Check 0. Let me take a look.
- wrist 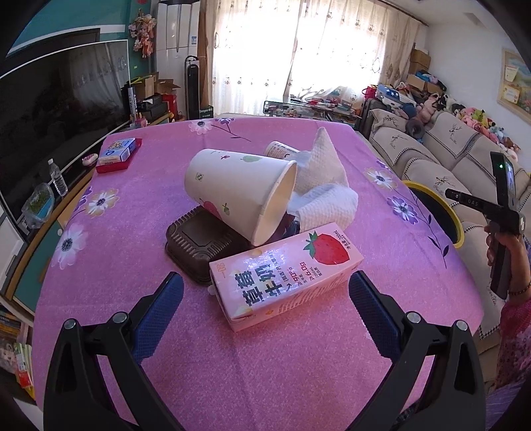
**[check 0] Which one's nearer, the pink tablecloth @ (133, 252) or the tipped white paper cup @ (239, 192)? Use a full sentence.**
Between the pink tablecloth @ (133, 252) and the tipped white paper cup @ (239, 192), the one closer to the camera is the tipped white paper cup.

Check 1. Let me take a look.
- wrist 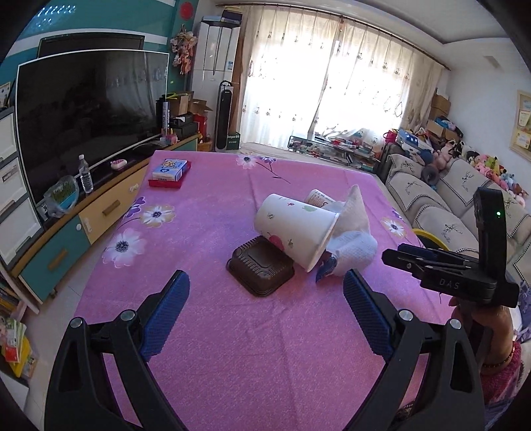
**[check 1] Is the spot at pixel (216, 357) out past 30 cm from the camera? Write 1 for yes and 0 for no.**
0

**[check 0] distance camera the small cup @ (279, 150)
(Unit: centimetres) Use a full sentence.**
In camera coordinates, the small cup @ (279, 150) has a depth of 27.2 cm.

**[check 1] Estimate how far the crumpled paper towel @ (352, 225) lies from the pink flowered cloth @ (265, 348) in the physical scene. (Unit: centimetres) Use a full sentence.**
The pink flowered cloth @ (265, 348) and the crumpled paper towel @ (352, 225) are 20.9 cm apart.

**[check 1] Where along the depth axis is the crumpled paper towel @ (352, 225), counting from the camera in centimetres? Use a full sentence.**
From the lens, the crumpled paper towel @ (352, 225) is about 28.5 cm away.

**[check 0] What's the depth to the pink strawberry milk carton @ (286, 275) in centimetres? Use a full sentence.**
The pink strawberry milk carton @ (286, 275) sits 14.2 cm from the camera.

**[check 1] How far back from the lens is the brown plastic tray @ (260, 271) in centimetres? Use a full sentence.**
The brown plastic tray @ (260, 271) has a depth from the camera of 21.7 cm.

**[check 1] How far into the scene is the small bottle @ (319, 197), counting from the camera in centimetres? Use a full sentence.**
The scene depth at the small bottle @ (319, 197) is 33.9 cm.

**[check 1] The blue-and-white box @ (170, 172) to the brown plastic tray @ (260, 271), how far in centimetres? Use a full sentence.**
The distance from the blue-and-white box @ (170, 172) to the brown plastic tray @ (260, 271) is 27.4 cm.

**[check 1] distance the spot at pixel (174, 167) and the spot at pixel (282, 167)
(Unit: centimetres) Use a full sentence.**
Measured in 3D, the distance from the spot at pixel (174, 167) to the spot at pixel (282, 167) is 26.1 cm.

